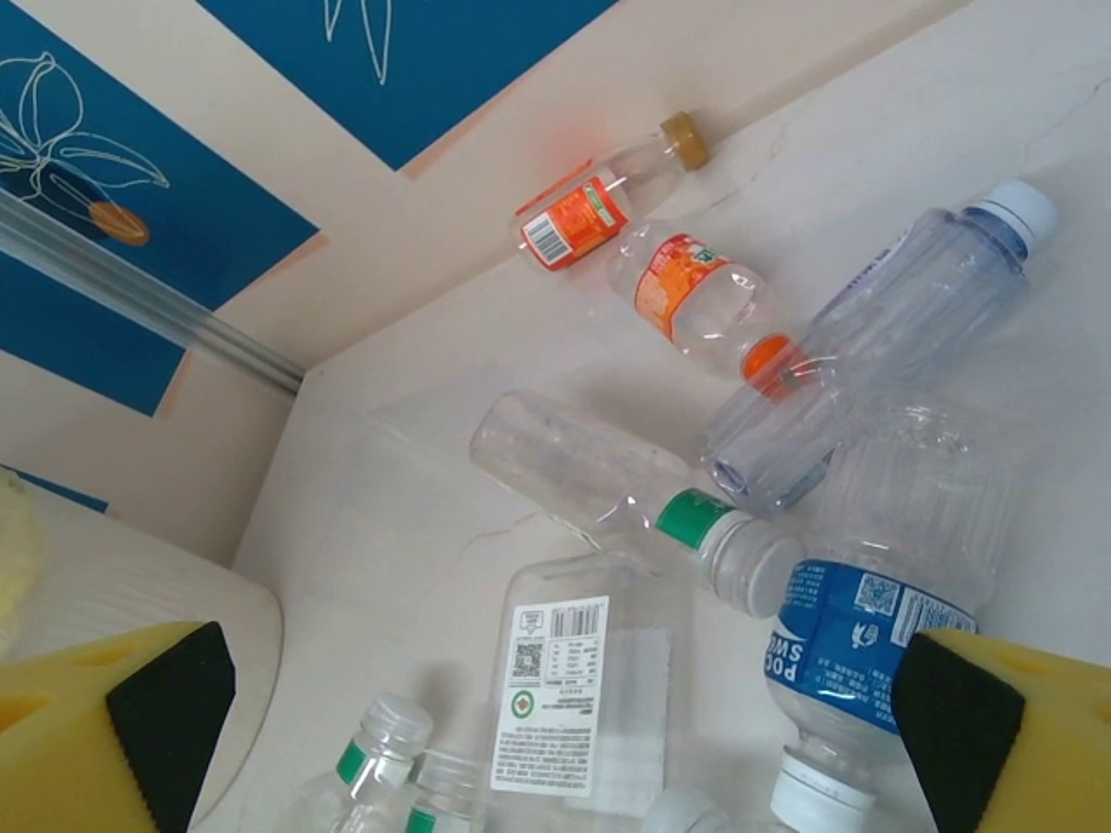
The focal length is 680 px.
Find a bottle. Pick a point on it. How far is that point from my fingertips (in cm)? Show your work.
Where the fingertips would meet: pixel (562, 660), depth ≈ 9.4 cm
Bottle: pixel (611, 191), depth ≈ 50.5 cm
Ahead = object depth − fingertip depth = 50.5 − 9.4 = 41.1 cm
Right of the fingertips ≈ 4.3 cm
Down from the fingertips ≈ -20.0 cm
Total distance = √(ahead² + right² + down²) = √(41.1² + 4.3² + (-20.0)²) = 45.9 cm
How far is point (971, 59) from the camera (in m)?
0.387
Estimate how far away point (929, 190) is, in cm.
36.3
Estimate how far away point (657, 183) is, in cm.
52.1
